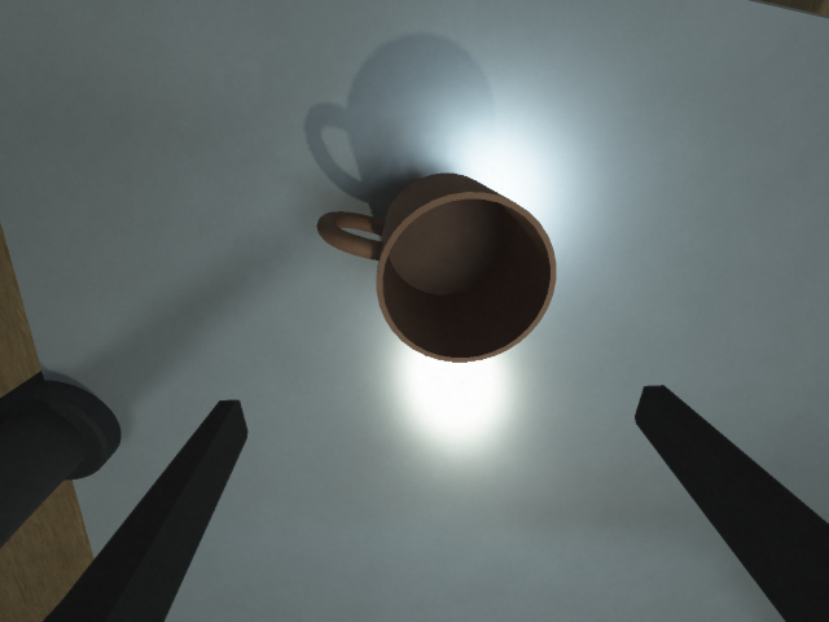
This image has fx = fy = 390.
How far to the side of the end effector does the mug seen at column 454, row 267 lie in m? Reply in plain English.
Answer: That's 0.029 m right.
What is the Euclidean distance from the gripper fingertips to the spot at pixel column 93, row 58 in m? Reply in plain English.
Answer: roughly 0.286 m
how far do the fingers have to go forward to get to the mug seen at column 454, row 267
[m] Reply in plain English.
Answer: Approximately 0.188 m.
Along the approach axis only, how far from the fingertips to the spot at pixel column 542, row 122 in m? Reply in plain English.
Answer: 0.196 m ahead.
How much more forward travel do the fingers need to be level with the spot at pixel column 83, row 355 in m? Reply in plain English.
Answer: 0.188 m ahead.
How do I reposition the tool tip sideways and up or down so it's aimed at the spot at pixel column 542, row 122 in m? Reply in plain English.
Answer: Correction is 0.082 m right and 0.063 m up.
